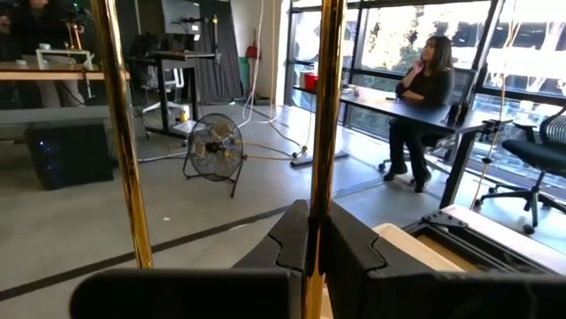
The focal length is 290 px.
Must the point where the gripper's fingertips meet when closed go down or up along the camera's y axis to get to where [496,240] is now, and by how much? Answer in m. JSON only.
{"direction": "down", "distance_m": 0.122}

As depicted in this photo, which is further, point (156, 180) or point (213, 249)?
point (156, 180)

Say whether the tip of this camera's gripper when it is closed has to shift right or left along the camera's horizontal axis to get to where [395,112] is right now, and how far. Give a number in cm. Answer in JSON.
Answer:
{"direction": "right", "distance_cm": 71.9}

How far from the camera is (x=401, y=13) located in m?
3.398

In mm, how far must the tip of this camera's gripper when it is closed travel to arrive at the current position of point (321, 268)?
24

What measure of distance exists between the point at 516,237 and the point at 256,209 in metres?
1.738

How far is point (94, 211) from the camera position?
6.420 feet

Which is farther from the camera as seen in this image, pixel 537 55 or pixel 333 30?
pixel 537 55

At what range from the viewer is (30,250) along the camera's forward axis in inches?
62.19

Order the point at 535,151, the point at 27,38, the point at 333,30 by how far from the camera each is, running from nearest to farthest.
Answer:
the point at 333,30 → the point at 535,151 → the point at 27,38

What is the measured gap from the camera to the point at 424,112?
1.940 metres

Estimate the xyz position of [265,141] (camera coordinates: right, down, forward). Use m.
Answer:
(-0.244, -0.258, 3.521)

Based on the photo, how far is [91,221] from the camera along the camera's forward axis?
6.081 ft

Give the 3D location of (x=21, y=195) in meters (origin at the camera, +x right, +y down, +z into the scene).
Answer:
(-1.924, 0.240, 2.064)

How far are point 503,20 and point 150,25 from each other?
12.949 feet

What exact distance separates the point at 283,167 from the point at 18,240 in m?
1.987

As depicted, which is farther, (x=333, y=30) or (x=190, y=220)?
(x=190, y=220)

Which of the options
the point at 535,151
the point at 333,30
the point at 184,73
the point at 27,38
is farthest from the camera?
the point at 184,73

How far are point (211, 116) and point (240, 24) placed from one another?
3.130 m

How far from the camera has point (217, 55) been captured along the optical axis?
3.105 metres

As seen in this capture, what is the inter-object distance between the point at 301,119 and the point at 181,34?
6.916 feet

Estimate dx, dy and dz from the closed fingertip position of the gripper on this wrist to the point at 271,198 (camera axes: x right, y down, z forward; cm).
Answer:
(-12.0, 26.6, 218.9)

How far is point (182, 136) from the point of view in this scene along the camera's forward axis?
316.2cm

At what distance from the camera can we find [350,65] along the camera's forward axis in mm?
3980

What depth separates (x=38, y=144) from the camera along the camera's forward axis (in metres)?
2.021

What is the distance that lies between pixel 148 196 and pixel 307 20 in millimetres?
3616

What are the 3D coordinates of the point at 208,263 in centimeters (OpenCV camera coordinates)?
(-43.0, 56.2, 158.6)
